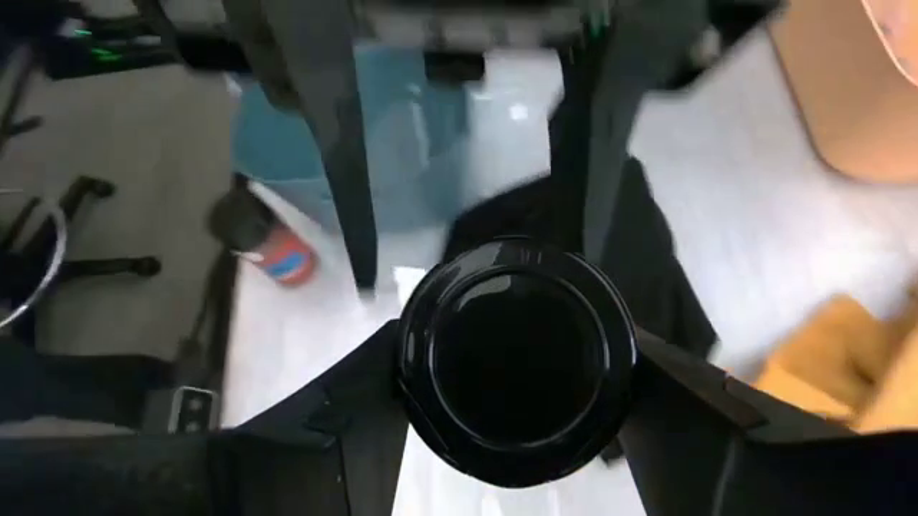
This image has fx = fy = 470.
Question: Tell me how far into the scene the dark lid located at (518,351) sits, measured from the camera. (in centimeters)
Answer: 8.2 centimeters

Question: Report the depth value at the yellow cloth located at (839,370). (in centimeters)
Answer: 35.0 centimeters

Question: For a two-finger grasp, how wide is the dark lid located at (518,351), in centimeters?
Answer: 4.1 centimeters

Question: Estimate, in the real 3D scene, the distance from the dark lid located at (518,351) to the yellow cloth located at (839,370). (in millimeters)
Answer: 390 millimeters

